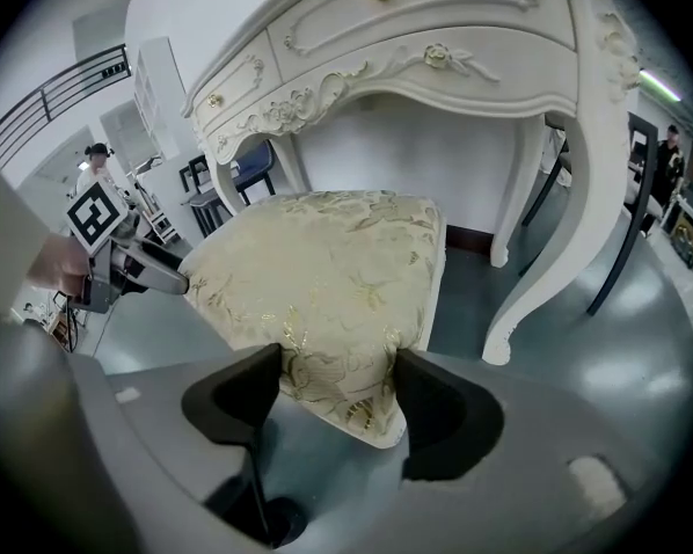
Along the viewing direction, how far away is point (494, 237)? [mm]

529 millimetres

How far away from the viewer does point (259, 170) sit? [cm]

67.7 centimetres

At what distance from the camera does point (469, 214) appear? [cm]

57.1 centimetres

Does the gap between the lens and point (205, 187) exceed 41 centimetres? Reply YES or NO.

YES

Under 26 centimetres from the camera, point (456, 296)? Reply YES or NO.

NO

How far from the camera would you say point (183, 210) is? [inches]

41.2 inches

